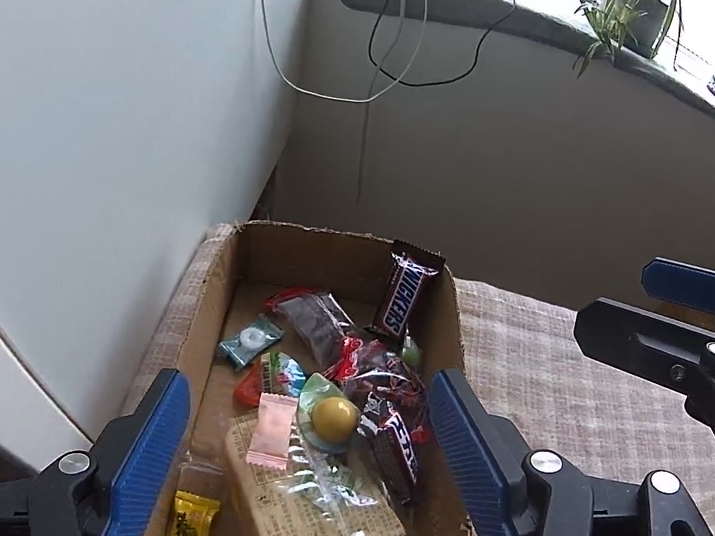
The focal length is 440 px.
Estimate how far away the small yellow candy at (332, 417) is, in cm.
24.8
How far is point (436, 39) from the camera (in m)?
0.576
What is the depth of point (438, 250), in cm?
84.2
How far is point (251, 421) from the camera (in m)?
0.240
